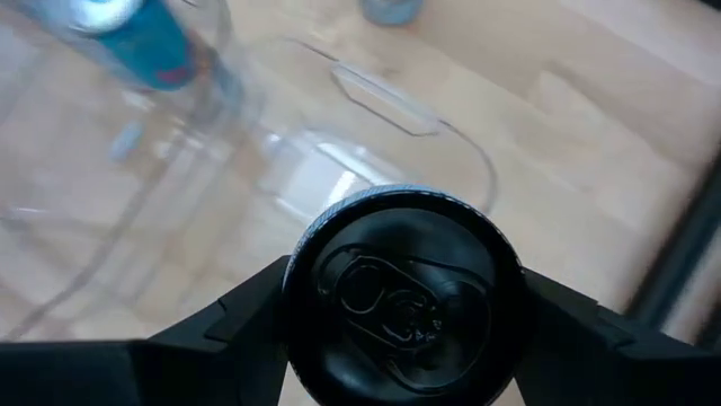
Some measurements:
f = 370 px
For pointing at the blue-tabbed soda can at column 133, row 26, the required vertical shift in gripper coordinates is up.
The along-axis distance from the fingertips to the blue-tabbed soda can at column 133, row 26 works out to 116 millimeters.
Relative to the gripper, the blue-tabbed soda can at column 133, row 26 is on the left.
